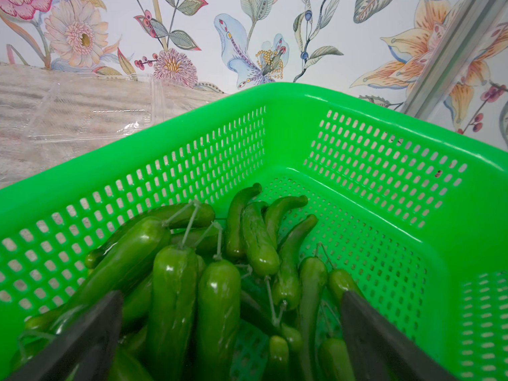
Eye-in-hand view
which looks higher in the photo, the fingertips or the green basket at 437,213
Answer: the green basket at 437,213
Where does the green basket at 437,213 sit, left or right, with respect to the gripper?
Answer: right
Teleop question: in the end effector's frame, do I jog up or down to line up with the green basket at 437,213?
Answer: down
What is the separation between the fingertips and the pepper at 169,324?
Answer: around 2.6 cm
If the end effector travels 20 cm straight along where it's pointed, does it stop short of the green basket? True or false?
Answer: false
